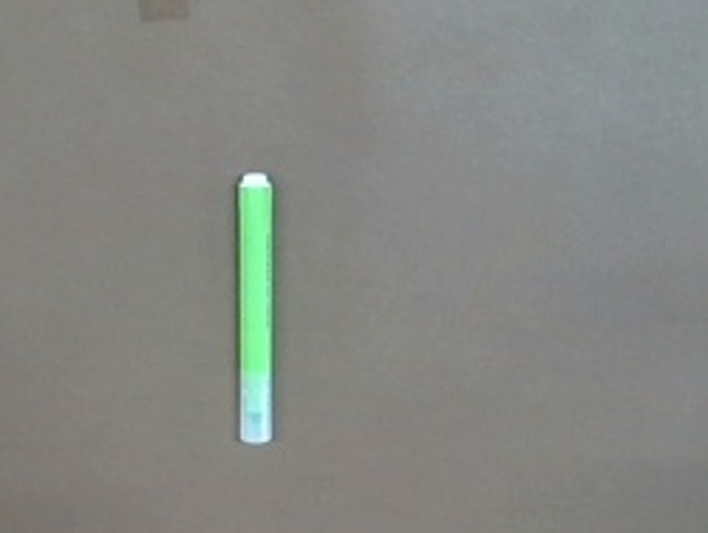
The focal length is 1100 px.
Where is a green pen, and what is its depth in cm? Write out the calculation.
Pixel: (250, 191)
Opposite edges: (256, 174), (256, 443)
Apparent size = 443 - 174 = 269 px
True size ≈ 13.4 cm
Depth = focal length * true size / apparent size = 1100 * 13.4 / 269 = 54.8 cm
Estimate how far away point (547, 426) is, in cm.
56.0
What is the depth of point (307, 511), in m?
0.564
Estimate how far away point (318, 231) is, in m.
0.540
